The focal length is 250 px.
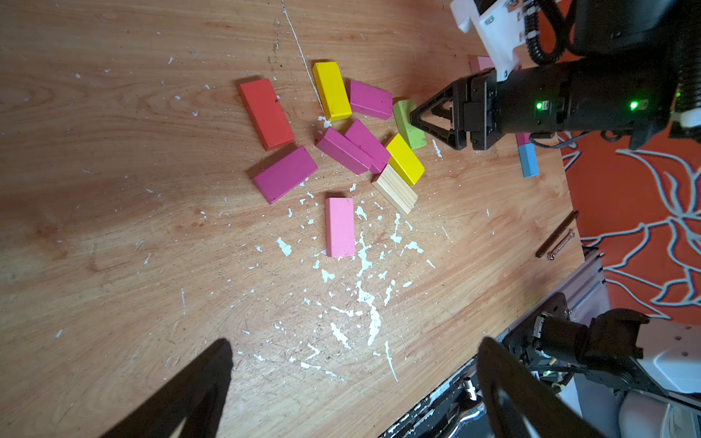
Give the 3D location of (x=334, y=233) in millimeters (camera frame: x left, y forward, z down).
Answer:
(20, 262, 21)

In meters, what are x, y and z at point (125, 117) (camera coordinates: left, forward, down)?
(0.186, 0.199, -0.072)

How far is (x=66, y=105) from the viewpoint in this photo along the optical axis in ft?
0.604

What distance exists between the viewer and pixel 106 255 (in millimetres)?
188

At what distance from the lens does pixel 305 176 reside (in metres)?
0.250

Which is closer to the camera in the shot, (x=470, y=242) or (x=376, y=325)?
(x=376, y=325)

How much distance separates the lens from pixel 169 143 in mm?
212

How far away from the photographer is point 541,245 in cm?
46.6

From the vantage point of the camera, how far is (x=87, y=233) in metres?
0.184

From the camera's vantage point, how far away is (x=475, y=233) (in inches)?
15.04

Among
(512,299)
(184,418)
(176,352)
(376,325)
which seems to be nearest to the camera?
(184,418)

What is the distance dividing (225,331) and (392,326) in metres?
0.183

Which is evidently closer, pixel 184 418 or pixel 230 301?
pixel 184 418

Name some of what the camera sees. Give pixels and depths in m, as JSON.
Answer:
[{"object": "blue block", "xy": [528, 161], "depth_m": 0.446}]

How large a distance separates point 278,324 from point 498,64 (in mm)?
326

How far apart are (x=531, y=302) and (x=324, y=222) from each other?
41.3cm

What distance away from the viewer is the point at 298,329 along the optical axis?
0.815 ft

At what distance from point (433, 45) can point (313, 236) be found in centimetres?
33.1
